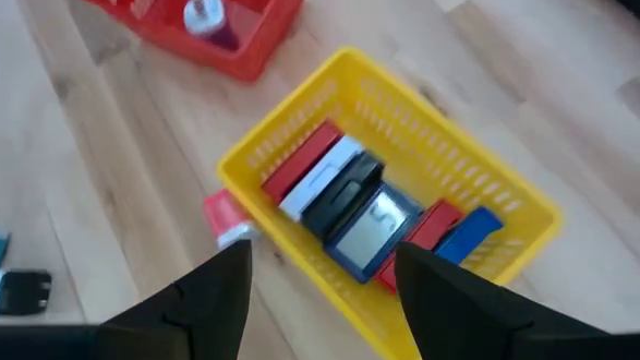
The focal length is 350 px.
I want to know how far the yellow basket at <487, 176> is from the camera.
a) 1062 mm
b) 194 mm
c) 602 mm
d) 342 mm
b

You're trying to reach the yellow basket at <487, 176>. Move left or right?
a) left
b) right
b

